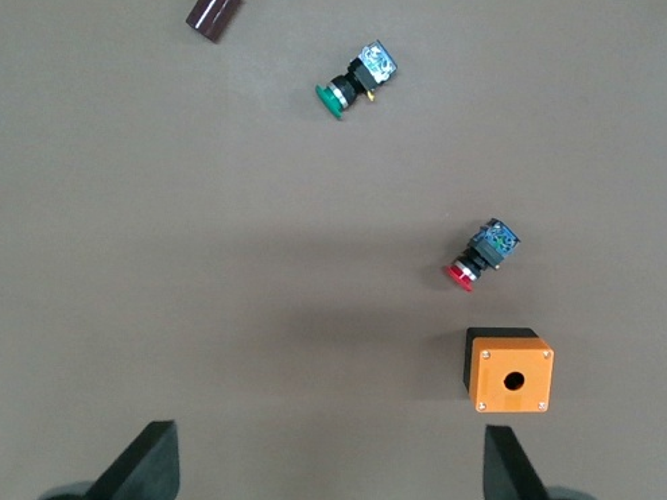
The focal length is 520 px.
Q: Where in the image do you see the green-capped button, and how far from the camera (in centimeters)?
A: 355,81, 50.7 cm
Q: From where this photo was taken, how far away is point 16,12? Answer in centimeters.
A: 52.5 cm
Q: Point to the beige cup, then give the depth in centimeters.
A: beige cup not found
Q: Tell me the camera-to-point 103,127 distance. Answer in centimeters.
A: 54.6 cm
